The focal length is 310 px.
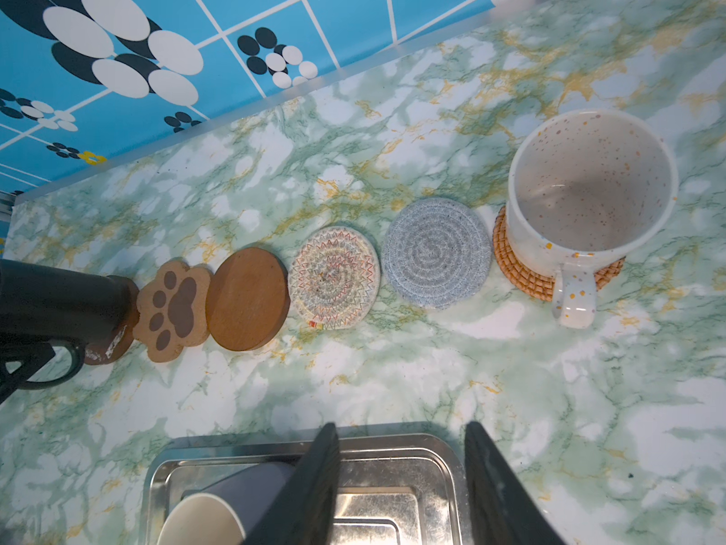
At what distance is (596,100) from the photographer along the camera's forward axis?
271 mm

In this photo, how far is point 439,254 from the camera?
29.1 cm

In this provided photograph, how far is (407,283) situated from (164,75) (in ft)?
1.39

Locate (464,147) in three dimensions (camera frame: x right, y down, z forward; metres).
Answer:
(0.109, -0.123, 0.310)

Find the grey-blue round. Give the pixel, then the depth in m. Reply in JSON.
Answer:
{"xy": [438, 252], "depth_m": 0.291}

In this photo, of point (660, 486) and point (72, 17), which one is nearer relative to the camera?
point (660, 486)

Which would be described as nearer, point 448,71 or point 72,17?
point 448,71

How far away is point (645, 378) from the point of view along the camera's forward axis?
217 mm

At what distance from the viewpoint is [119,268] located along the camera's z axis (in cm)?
45.9

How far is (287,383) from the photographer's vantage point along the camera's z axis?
0.33 meters

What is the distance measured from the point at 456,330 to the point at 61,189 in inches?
26.14

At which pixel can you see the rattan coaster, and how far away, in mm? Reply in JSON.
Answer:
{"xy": [513, 269], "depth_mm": 263}

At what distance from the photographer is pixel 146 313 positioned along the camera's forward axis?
0.42m

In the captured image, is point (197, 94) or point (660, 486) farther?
point (197, 94)

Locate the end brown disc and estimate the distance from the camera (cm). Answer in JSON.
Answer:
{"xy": [107, 349], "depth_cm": 42.2}

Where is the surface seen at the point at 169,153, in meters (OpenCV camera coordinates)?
(-0.282, -0.165, 0.478)

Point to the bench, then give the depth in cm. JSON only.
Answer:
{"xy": [411, 368], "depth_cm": 28.4}

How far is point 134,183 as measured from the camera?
49.0 centimetres

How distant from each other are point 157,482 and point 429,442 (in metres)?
0.31

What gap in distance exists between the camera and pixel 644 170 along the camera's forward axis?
0.18m

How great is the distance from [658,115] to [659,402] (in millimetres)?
233
